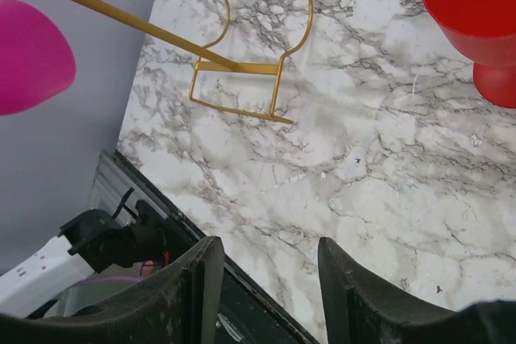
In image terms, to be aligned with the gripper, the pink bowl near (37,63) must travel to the right.
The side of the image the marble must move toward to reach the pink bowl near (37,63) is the left.
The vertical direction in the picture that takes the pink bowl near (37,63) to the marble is down.
